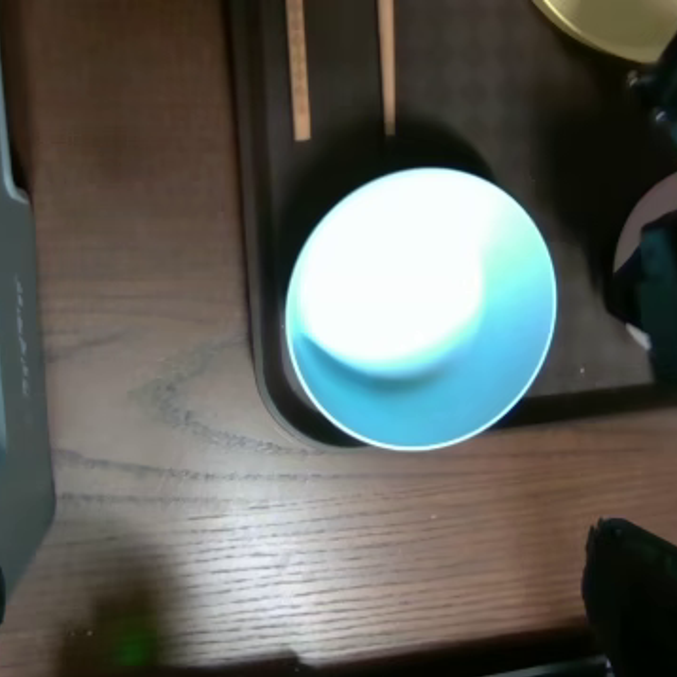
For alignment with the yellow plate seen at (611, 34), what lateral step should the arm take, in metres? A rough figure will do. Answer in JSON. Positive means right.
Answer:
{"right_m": 0.16}
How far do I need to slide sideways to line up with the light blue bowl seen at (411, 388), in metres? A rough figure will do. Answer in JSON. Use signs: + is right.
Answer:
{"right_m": 0.06}
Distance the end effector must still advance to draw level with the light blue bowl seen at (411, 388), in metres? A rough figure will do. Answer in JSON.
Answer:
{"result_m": 0.19}
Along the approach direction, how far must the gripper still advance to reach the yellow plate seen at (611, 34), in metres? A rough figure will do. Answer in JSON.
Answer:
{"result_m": 0.26}
